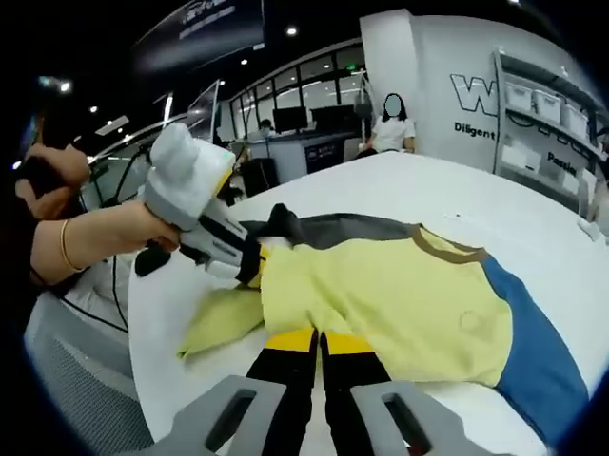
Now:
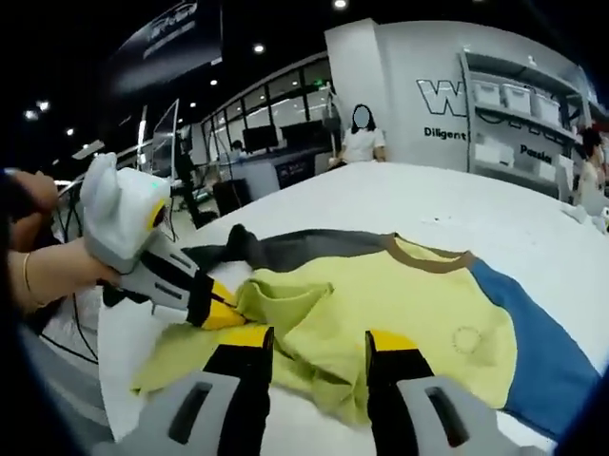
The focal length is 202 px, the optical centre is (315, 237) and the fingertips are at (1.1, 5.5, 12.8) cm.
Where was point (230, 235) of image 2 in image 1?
[272, 212]
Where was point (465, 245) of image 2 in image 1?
[481, 242]
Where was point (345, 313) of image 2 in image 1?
[372, 290]
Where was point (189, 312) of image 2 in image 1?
[240, 269]
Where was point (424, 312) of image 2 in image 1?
[438, 294]
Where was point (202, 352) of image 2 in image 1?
[247, 312]
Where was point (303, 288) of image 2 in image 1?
[337, 265]
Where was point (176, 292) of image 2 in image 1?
[231, 251]
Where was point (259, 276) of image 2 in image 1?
[299, 251]
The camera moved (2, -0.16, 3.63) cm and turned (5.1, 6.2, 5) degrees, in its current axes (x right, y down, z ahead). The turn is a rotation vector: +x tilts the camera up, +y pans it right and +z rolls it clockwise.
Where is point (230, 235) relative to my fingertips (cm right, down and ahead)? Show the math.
Same point in image 1: (272, 212)
Lens distortion: too large to triangulate
Depth by eye ≈ 29.8 cm
Right of the camera ≈ -13.4 cm
Down from the camera ≈ -0.5 cm
From the fingertips = (right, down, depth) - fingertips = (-13.4, -0.5, 29.8) - (1.1, 5.5, 12.8) = (-14.5, -6.0, 17.0) cm
If I closed now, would that point be between the fingertips? no
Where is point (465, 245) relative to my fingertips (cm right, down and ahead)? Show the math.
Same point in image 1: (481, 242)
Lens distortion: too large to triangulate
Depth by eye ≈ 25.5 cm
Right of the camera ≈ 23.8 cm
Down from the camera ≈ 1.2 cm
From the fingertips = (right, down, depth) - fingertips = (23.8, 1.2, 25.5) - (1.1, 5.5, 12.8) = (22.7, -4.3, 12.7) cm
If I closed now, would that point be between the fingertips? no
